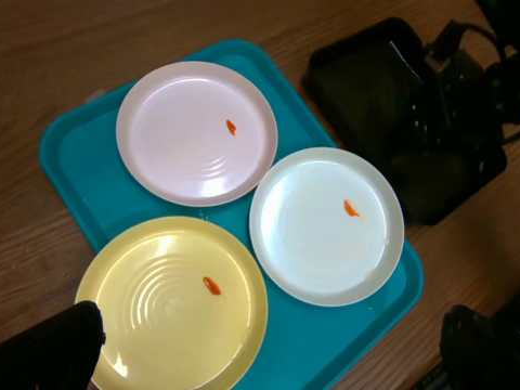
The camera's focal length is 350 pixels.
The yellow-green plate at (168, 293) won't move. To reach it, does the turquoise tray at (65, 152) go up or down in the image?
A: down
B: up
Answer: A
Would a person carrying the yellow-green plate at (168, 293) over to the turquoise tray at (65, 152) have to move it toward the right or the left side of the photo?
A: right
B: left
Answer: B
